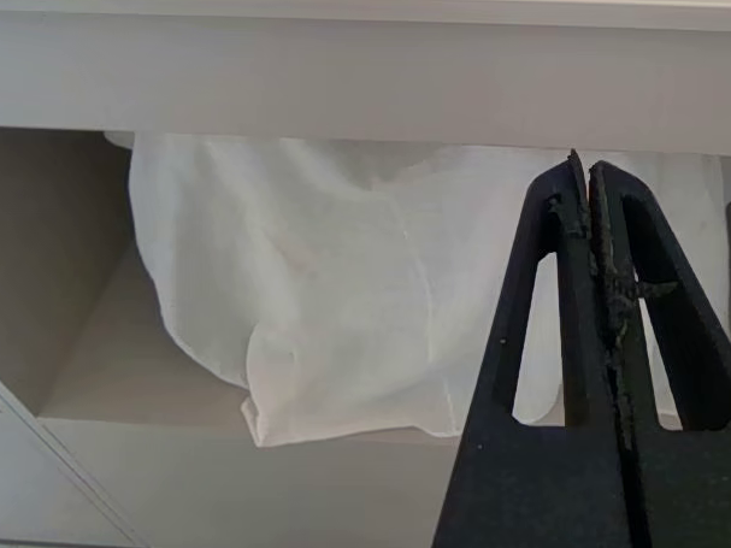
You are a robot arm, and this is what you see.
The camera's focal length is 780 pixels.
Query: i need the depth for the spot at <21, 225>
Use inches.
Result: The depth is 32.2 in.
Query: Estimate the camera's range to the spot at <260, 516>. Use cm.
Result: Around 98.7 cm.
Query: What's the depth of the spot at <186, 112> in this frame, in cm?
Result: The depth is 47.6 cm.
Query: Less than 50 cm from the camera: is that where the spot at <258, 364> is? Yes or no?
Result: no
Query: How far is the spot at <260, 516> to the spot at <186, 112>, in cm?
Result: roughly 63.5 cm
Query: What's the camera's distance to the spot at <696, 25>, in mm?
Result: Its depth is about 351 mm.
